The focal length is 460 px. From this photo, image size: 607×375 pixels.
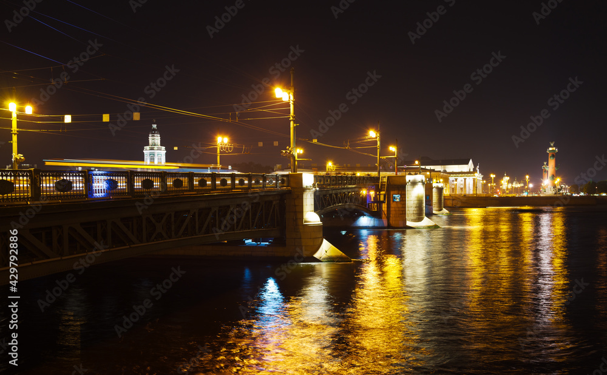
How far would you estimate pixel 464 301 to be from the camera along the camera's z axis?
20.1 m

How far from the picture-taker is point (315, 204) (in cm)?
3941

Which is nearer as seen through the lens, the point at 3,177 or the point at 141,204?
the point at 3,177

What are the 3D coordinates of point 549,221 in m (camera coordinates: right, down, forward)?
(37.78, 5.28, 70.12)

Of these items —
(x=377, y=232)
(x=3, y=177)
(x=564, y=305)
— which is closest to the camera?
(x=3, y=177)

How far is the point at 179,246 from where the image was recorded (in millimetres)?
18984

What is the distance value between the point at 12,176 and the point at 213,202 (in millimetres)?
9715

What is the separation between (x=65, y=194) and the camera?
13820 mm

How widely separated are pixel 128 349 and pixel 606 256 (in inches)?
1365

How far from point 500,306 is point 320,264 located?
11.8 m

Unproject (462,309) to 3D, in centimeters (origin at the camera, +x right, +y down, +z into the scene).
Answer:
(655, 500, 1873)

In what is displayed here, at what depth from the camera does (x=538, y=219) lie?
74438mm

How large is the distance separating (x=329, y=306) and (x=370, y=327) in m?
3.18

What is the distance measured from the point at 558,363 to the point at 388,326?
537 cm

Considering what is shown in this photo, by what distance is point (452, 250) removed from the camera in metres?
37.8

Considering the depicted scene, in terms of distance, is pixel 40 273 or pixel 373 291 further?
pixel 373 291

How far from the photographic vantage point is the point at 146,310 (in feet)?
59.0

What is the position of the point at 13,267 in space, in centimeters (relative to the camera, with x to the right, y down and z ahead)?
(-744, 206, 1170)

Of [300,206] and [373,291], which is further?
[300,206]

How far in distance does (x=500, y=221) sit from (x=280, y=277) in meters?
56.4

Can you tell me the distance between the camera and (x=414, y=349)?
13938 mm

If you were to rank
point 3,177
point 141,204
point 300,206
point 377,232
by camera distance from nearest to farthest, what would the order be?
point 3,177, point 141,204, point 300,206, point 377,232

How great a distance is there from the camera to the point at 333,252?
98.9ft
